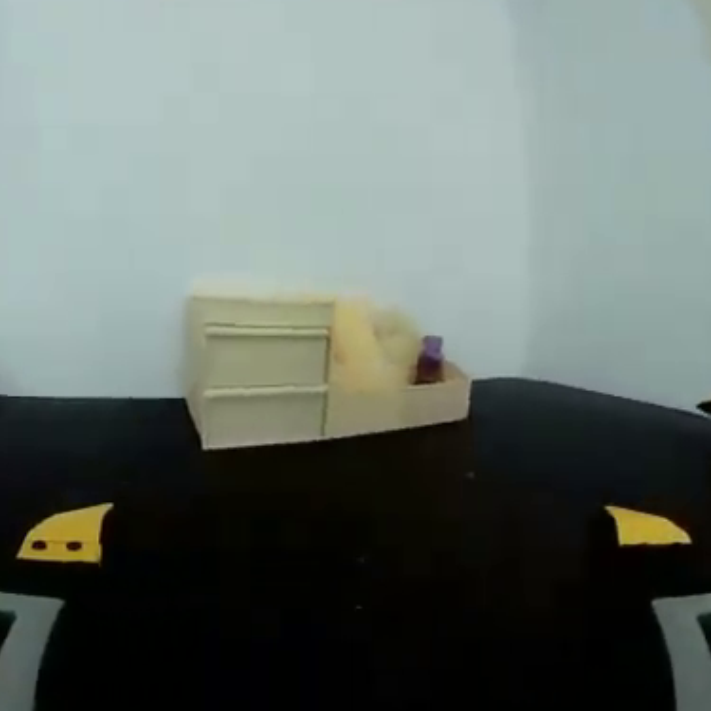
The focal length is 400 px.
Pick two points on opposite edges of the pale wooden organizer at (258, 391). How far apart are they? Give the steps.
Real span: about 14.8 cm
Edges: (327, 296), (327, 437)
Span in the image = 437 - 296 = 141 px
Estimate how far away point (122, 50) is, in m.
0.42
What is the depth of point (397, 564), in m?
0.21
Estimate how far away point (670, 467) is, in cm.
31.2
